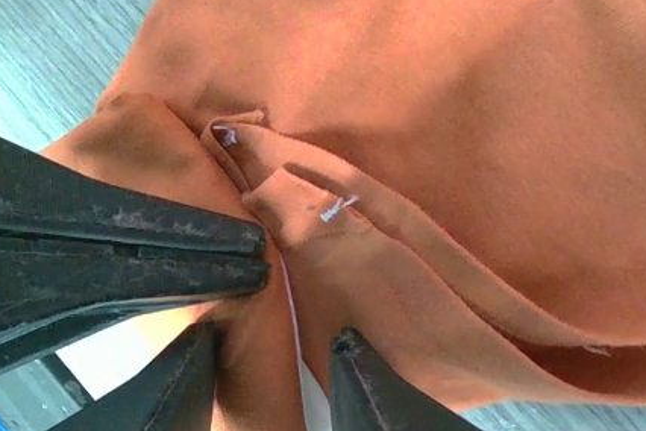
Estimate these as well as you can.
**Question:** Which way must you shift to be aligned with the orange cloth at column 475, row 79: left or right?
**Answer:** right

**Question:** What forward advance puts the fingertips level with the orange cloth? (in centimeters) Just the number.
**Answer:** 1.4

